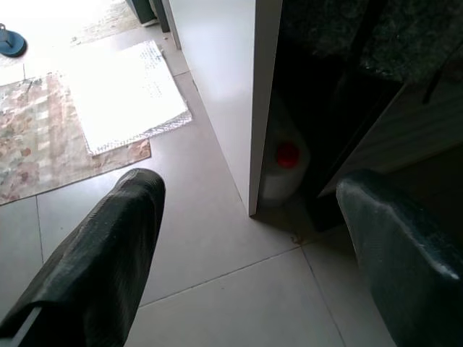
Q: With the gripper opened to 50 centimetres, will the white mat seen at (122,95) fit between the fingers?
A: Yes.
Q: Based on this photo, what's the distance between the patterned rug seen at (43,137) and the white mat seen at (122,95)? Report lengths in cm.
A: 25.3
